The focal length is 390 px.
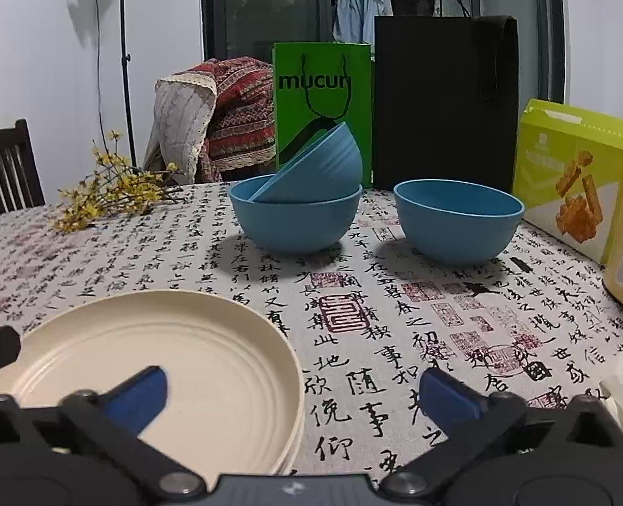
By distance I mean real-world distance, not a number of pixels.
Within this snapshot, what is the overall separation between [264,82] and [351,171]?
0.995m

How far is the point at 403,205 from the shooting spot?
0.401 meters

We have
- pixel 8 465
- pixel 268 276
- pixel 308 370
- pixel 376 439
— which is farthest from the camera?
pixel 268 276

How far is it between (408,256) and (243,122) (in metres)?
0.931

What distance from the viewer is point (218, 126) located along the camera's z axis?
3.982 ft

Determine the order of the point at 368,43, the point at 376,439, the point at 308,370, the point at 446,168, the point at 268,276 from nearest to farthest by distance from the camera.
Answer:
1. the point at 376,439
2. the point at 308,370
3. the point at 268,276
4. the point at 446,168
5. the point at 368,43

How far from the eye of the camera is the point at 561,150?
0.470 meters

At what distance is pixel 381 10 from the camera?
2358 mm

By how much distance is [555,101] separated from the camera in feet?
7.453

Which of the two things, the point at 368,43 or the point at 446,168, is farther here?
the point at 368,43

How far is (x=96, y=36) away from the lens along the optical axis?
5.303ft

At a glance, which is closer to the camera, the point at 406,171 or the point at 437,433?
the point at 437,433

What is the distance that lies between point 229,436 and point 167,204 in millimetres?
576

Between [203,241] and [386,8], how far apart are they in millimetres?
2662

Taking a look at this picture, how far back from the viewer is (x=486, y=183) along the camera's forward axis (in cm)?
62.0

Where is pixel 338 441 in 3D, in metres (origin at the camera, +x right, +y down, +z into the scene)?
(0.017, 0.109, 0.205)

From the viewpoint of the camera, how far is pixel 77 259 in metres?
0.456

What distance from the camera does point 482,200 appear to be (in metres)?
0.467

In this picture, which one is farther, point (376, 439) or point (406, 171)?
point (406, 171)

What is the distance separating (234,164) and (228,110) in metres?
0.184

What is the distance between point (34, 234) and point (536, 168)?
860mm

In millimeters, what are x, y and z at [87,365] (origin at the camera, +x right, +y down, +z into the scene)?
(-143, 70, 209)

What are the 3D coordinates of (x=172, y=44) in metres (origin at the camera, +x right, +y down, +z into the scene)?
(-0.719, -1.117, 1.738)
